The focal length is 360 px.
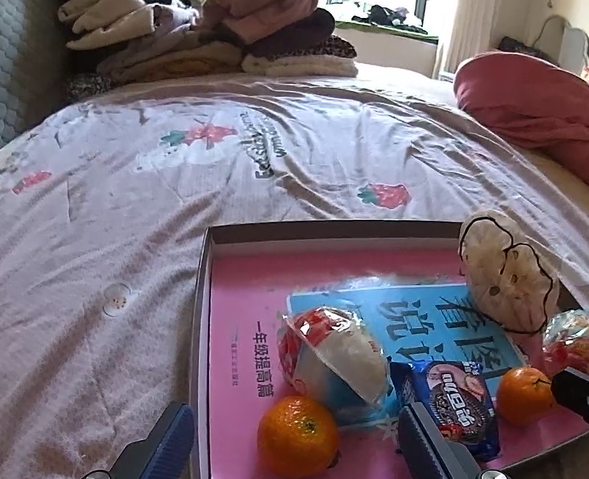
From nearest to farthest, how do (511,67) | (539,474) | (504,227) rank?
(539,474) < (504,227) < (511,67)

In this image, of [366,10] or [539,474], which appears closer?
[539,474]

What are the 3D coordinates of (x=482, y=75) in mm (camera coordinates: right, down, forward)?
(457, -438, 745)

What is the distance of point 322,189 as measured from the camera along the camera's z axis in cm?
40.7

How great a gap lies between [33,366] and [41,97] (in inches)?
39.57

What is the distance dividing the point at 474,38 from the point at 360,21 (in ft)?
3.025

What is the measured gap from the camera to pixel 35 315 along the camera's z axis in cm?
22.5

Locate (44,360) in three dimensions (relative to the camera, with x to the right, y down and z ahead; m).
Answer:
(-0.173, 0.073, 0.191)

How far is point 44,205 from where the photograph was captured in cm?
36.1

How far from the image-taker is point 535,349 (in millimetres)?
225

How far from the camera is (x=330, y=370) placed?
0.161m

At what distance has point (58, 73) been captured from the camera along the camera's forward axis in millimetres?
889

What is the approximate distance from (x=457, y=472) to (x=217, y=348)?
180 mm

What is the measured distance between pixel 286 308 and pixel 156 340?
9.6 centimetres

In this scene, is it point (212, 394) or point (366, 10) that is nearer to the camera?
point (212, 394)

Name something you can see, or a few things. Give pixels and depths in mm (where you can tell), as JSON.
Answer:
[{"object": "bed", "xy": [73, 276], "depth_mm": 264}, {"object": "shallow tray", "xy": [204, 322]}, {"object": "blue book cover", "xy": [427, 315], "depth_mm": 253}, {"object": "red-and-white wrapped bun", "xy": [339, 362], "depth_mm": 163}]

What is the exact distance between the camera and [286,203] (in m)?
0.379

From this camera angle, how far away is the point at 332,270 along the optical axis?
29.2 centimetres
